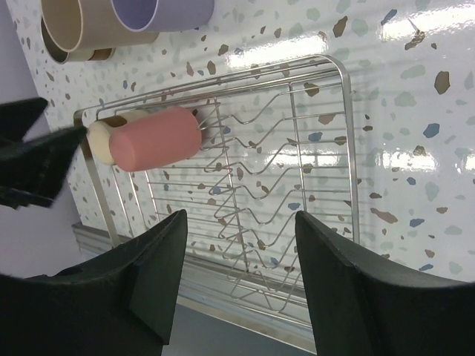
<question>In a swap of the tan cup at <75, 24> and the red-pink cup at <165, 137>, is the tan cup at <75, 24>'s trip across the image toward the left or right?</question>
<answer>right</answer>
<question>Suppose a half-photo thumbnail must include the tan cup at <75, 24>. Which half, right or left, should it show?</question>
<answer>left</answer>
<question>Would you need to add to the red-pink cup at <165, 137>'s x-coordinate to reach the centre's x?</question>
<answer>yes</answer>
